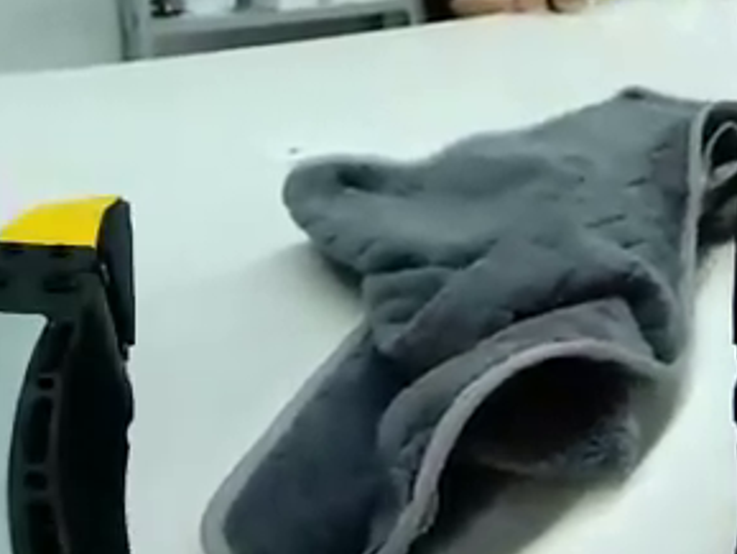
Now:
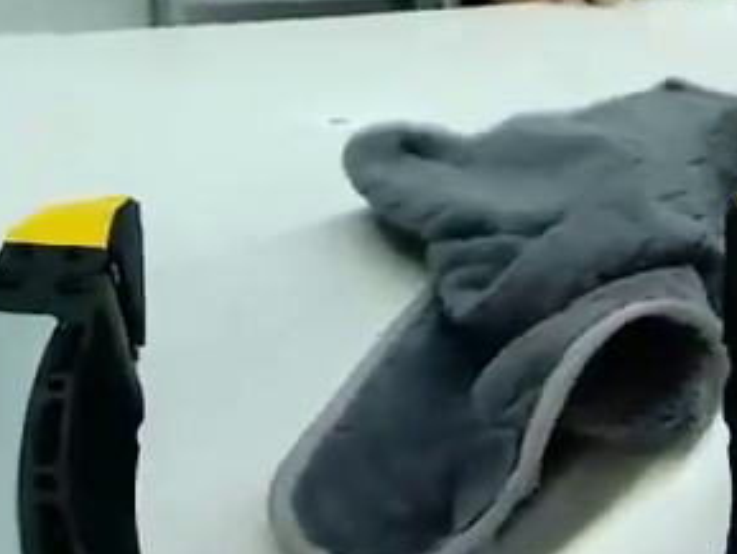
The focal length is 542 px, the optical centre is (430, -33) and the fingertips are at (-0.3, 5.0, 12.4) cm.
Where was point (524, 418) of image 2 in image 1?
[416, 460]
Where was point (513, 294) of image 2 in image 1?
[428, 332]
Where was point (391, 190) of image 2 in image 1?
[327, 224]
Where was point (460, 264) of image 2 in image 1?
[391, 296]
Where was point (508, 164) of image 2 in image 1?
[454, 190]
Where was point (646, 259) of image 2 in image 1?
[566, 293]
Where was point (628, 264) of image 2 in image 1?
[546, 299]
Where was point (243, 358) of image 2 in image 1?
[189, 389]
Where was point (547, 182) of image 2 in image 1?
[485, 210]
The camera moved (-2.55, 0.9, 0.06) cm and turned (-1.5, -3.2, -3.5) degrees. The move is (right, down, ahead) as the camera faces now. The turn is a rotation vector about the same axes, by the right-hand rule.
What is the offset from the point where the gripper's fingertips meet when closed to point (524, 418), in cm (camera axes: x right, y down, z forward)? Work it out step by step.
Match in image 1: (416, 460)
Lens distortion: too large to triangulate
Depth by eye ~ 8.8 cm
Right of the camera ~ 2.1 cm
Down from the camera ~ 10.0 cm
From the fingertips = (right, down, depth) - fingertips = (2.1, 10.0, 8.8) - (-0.3, 5.0, 12.4) = (2.4, 5.0, -3.6) cm
If I closed now, would that point be between the fingertips? no
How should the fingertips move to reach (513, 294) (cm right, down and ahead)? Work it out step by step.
Match in image 1: (428, 332)
Lens distortion: too large to triangulate
Depth by eye ~ 15.4 cm
Right of the camera ~ 2.8 cm
Down from the camera ~ 10.8 cm
From the fingertips = (right, down, depth) - fingertips = (2.8, 10.8, 15.4) - (-0.3, 5.0, 12.4) = (3.1, 5.8, 3.0) cm
If I closed now, would that point be between the fingertips? no
